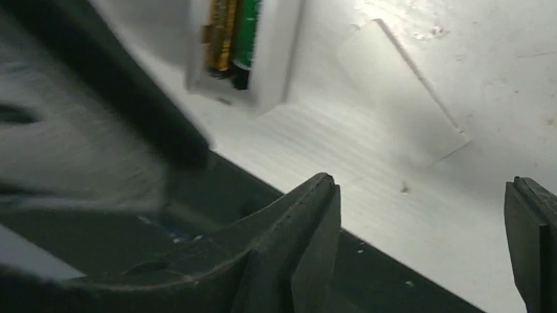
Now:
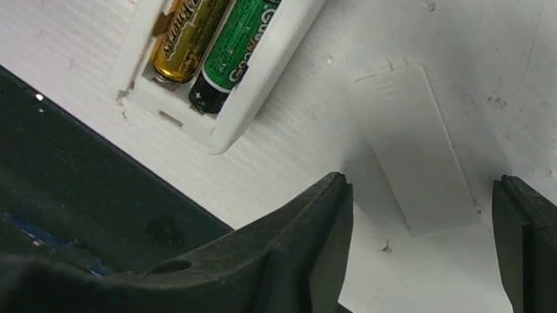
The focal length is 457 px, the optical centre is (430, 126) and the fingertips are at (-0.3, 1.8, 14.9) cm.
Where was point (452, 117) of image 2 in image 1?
[414, 55]
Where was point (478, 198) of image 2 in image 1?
[457, 120]
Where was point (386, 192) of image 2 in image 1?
[390, 137]
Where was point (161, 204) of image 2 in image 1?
[244, 190]
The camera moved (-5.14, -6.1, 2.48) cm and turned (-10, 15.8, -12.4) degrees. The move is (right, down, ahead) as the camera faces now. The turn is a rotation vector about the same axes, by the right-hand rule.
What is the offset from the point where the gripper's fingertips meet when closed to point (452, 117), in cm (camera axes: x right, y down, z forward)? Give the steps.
Match in image 1: (414, 55)
Lens distortion: small
Corrected for the turn = (414, 55) rotated by (10, -15.8, 12.4) degrees = (307, -51)
Shift in y = -51 - 117 = -168 px
Pixels from centre = -51 - 126 = -177 px
Depth = (focal length · move down - pixels from centre · move ahead) / shift = (457 · (-6.1) - (-177) · 2.48) / (-168) = (-2787.7 - (-438.96)) / (-168) = -2348.74 / (-168) = 14.0 cm
Right of the camera = (x - centre x) · depth / focal length = (452 - 430) · 14.0 / 457 = 0.7 cm
Down from the camera = (y - centre y) · depth / focal length = (117 - 126) · 14.0 / 457 = -0.3 cm
From the fingertips = (right, down, depth) - fingertips = (0.7, -0.3, 14.0) - (-0.3, 1.8, 14.9) = (1.0, -2.1, -0.9) cm
Between the fingers? no
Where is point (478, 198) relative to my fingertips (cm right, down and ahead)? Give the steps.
Match in image 1: (457, 120)
Lens distortion: small
Corrected for the turn = (457, 120) rotated by (10, -15.8, 12.4) degrees = (339, 31)
Shift in y = 31 - 198 = -167 px
Pixels from centre = 31 - 126 = -95 px
Depth = (focal length · move down - pixels from centre · move ahead) / shift = (457 · (-6.1) - (-95) · 2.48) / (-167) = (-2787.7 - (-235.6)) / (-167) = -2552.1 / (-167) = 15.3 cm
Right of the camera = (x - centre x) · depth / focal length = (478 - 430) · 15.3 / 457 = 1.6 cm
Down from the camera = (y - centre y) · depth / focal length = (198 - 126) · 15.3 / 457 = 2.4 cm
From the fingertips = (right, down, depth) - fingertips = (1.6, 2.4, 15.3) - (-0.3, 1.8, 14.9) = (1.9, 0.6, 0.4) cm
Between the fingers? yes
